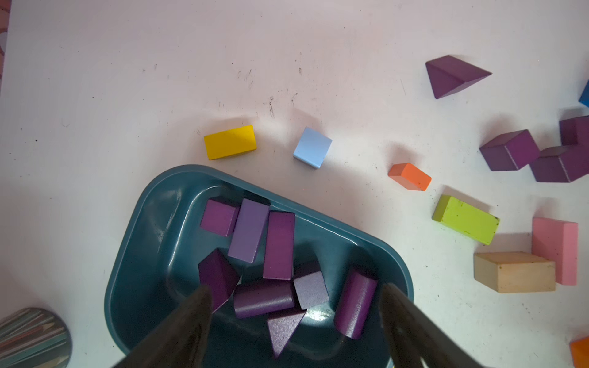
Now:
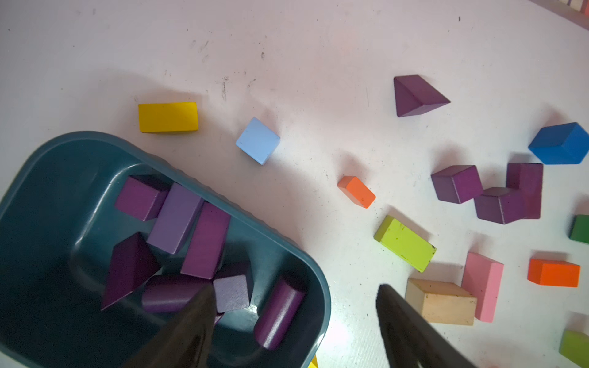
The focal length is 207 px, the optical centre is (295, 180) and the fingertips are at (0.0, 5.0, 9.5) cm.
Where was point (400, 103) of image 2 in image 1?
[436, 85]
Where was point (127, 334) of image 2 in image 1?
[225, 343]
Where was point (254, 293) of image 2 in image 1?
[327, 288]
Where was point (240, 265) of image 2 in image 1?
[311, 264]
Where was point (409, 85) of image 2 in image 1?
[444, 66]
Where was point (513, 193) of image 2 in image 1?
[573, 149]
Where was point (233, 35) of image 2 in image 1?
[271, 59]
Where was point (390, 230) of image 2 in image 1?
[448, 208]
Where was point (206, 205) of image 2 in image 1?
[272, 214]
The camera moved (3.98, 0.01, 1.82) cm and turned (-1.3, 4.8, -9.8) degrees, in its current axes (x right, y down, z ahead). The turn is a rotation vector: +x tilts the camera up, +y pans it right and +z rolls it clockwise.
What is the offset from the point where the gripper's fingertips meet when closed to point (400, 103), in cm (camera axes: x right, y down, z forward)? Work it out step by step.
Match in image 1: (436, 85)
Lens distortion: small
With the camera's turn undone = (436, 85) rotated by (1.3, -4.8, 9.8) degrees = (427, 108)
Disparity in x = 427 - 400 = 27 px
Pixels from centre = 427 - 295 = 132 px
Depth = (focal length * move right - pixels from centre * move ahead) / disparity = (207 * 3.98 - 132 * 1.82) / 27 = (823.86 - 240.24) / 27 = 583.62 / 27 = 21.6 cm
Right of the camera: about 10.9 cm
Down from the camera: about -7.6 cm
From the fingertips = (right, down, depth) - fingertips = (10.9, -7.6, 21.6) - (0.0, 5.0, 9.5) = (10.9, -12.6, 12.1) cm
Between the fingers? no
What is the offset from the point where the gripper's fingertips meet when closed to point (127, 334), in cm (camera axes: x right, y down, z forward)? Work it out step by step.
Match in image 1: (225, 343)
Lens distortion: small
With the camera's turn undone = (225, 343) rotated by (1.3, -4.8, 9.8) degrees = (179, 326)
Disparity in x = 179 - 127 = 52 px
Pixels from centre = 179 - 295 = -116 px
Depth = (focal length * move right - pixels from centre * move ahead) / disparity = (207 * 3.98 - (-116) * 1.82) / 52 = (823.86 - (-211.12)) / 52 = 1034.98 / 52 = 19.9 cm
Right of the camera: about -16.3 cm
Down from the camera: about 14.0 cm
From the fingertips = (right, down, depth) - fingertips = (-16.3, 14.0, 19.9) - (0.0, 5.0, 9.5) = (-16.3, 9.0, 10.4) cm
Between the fingers? no
